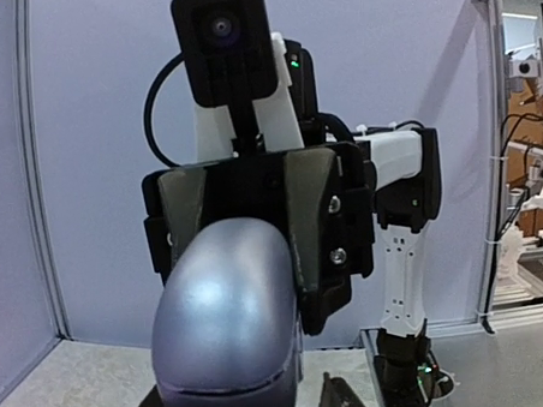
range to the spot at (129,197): 85cm
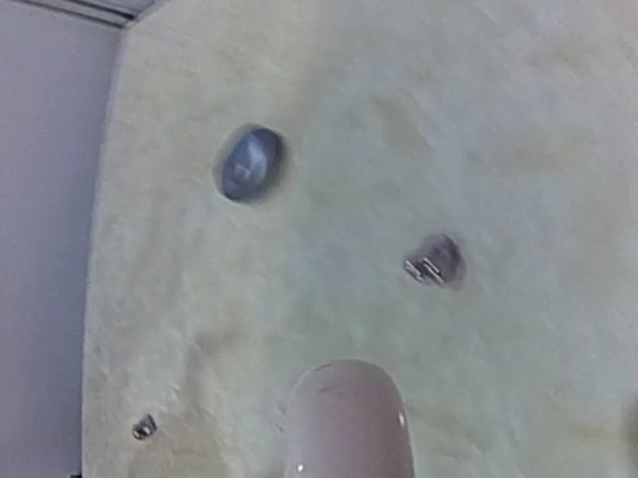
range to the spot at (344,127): 36cm
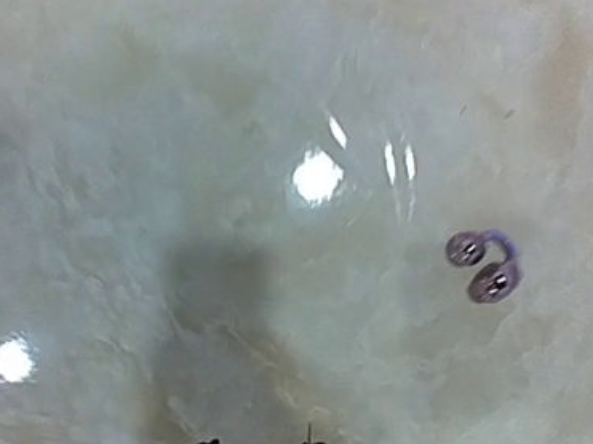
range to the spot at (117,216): 20cm
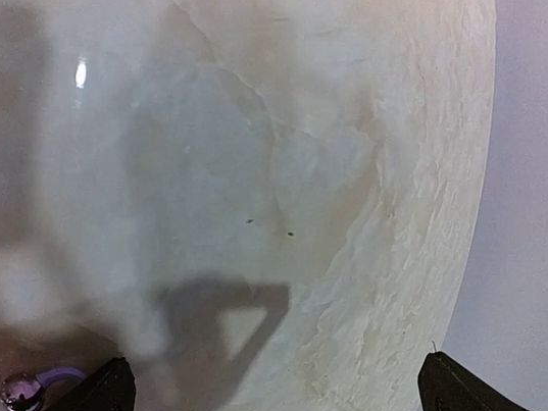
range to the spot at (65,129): 7cm
